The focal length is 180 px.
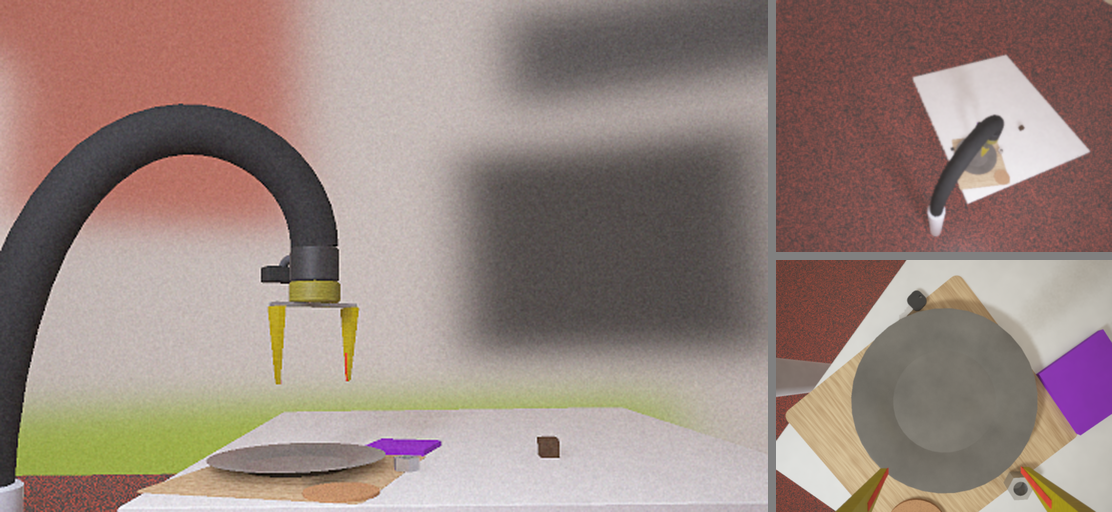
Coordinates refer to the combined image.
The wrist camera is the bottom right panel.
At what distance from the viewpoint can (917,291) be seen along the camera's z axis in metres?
0.253

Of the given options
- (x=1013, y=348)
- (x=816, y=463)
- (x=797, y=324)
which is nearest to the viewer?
(x=1013, y=348)

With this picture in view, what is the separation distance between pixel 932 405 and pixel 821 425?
164 mm

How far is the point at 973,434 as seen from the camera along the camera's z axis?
26.4cm

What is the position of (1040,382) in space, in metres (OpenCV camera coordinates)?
(0.139, -0.006, 0.265)

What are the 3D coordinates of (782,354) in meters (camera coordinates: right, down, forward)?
(-0.956, -0.187, 1.086)

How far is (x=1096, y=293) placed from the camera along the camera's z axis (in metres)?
0.259

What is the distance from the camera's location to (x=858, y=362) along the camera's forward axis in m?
0.261

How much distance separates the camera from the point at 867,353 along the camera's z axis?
9.66 inches

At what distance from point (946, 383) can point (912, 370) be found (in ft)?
0.168

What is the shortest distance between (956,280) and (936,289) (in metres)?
0.030

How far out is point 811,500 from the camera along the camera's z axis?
44.81 inches

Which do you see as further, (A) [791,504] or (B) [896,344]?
(A) [791,504]

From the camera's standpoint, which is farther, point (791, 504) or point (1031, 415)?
point (791, 504)

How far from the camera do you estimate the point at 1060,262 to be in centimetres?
25.6

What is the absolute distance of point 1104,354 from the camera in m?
0.255

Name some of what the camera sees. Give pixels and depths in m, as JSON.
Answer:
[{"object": "key", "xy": [914, 303], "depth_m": 0.254}, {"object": "plate", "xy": [944, 401], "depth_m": 0.261}, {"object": "tile", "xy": [1082, 382], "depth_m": 0.257}, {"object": "nut", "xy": [1019, 491], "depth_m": 0.266}]

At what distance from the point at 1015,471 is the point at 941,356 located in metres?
0.200
